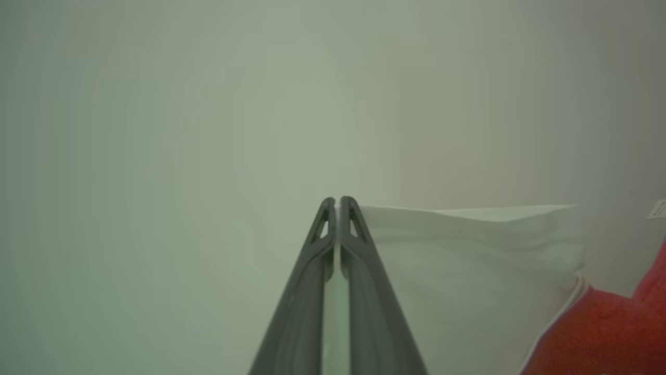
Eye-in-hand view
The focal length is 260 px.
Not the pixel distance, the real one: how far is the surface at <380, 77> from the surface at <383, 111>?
It comes to 6.5 cm.
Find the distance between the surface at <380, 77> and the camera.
That's 47.5 cm.
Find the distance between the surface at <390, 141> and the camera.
Approximately 47.6 cm.
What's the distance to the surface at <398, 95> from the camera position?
Looks like 47.9 cm.
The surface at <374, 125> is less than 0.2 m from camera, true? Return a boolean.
false
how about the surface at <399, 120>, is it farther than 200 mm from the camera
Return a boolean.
true
